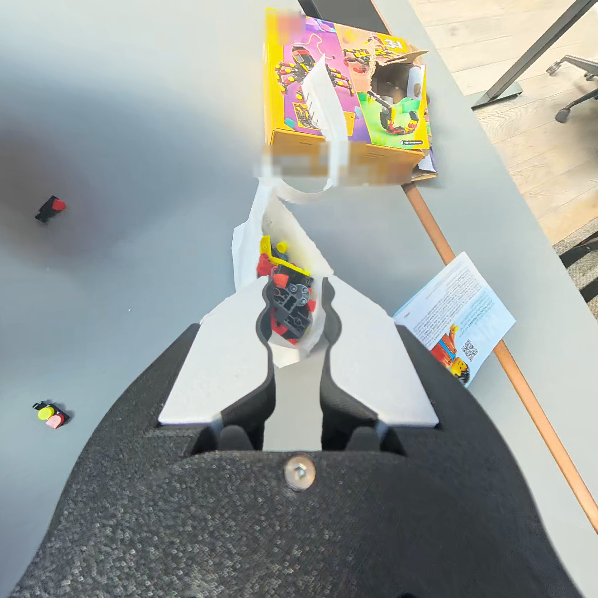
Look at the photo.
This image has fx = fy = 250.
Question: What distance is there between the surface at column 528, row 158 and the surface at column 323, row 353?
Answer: About 80 inches.

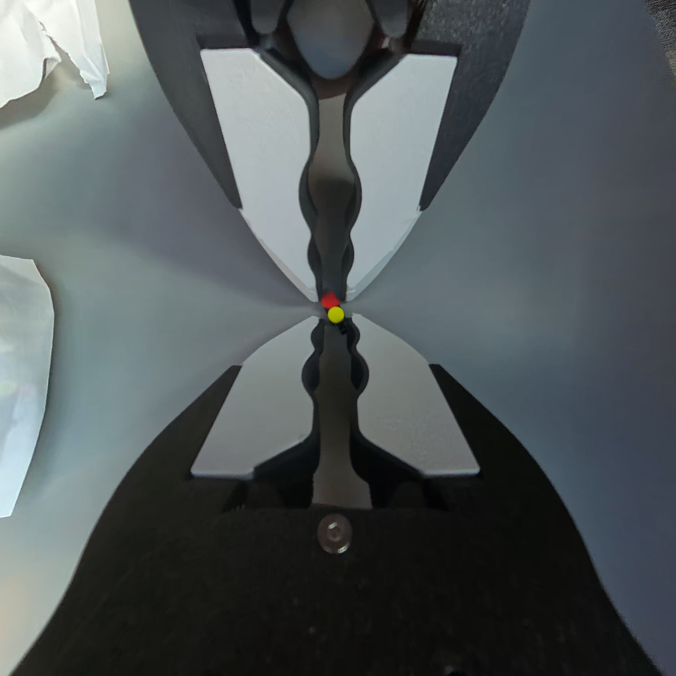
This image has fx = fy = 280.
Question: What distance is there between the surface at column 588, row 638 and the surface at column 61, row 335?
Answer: About 9 inches.

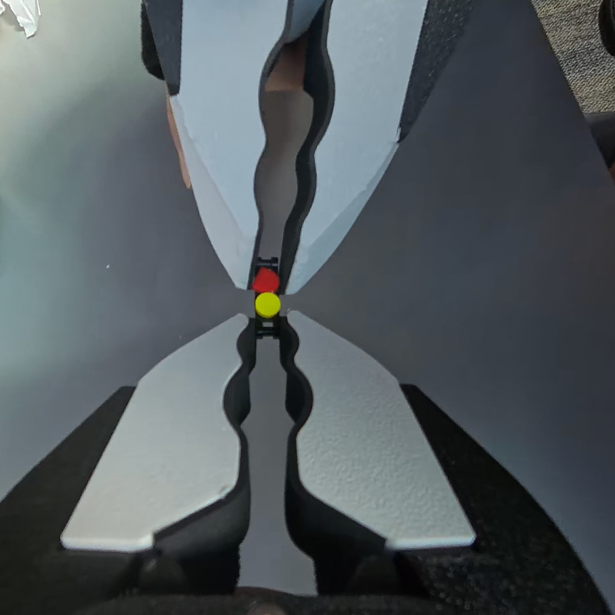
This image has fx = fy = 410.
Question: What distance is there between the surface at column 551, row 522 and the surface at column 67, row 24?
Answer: About 16 inches.

